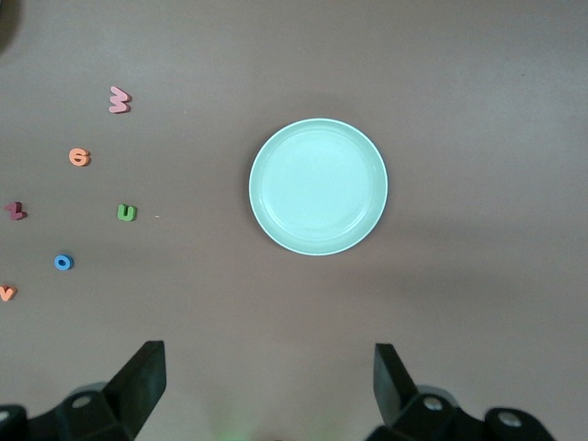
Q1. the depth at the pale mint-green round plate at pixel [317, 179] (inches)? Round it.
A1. The pale mint-green round plate sits about 21 inches away.

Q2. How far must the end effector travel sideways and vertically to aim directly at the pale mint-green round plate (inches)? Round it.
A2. You'd go 2 inches right and 3 inches up.

